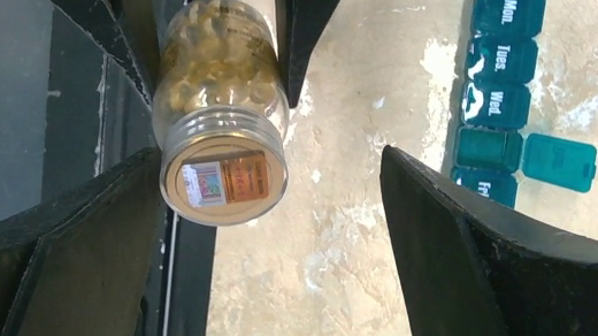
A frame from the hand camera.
Report the distance the bottle at x=219, y=109 lies ahead of the fingertips along the gripper's heading. [inches]
~0.3 in

In the left-right direction, how far is the bottle at x=219, y=109 from the fingers? [inches]
left 0.6 in

